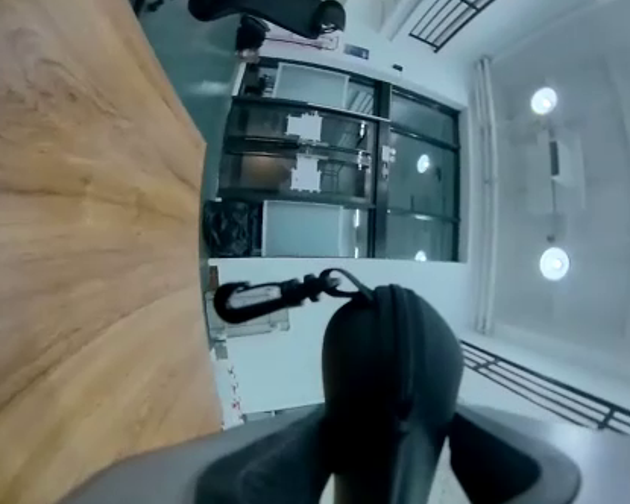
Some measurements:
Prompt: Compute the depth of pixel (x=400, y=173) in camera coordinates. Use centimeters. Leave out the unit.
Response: 399.3

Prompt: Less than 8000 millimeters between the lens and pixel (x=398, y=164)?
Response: Yes.

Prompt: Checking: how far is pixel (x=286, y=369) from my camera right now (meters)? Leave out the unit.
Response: 3.172

